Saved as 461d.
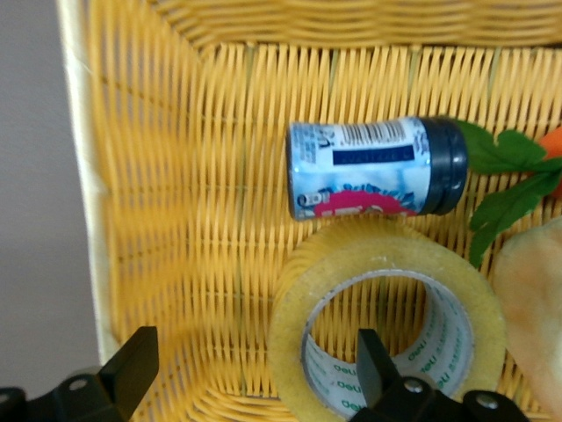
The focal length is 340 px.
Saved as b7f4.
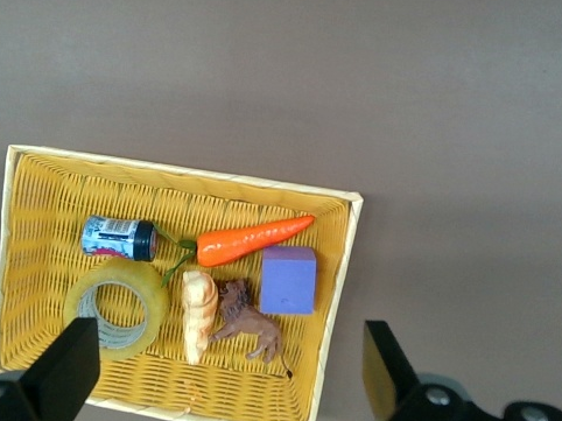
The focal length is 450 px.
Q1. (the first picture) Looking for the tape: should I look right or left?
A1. right

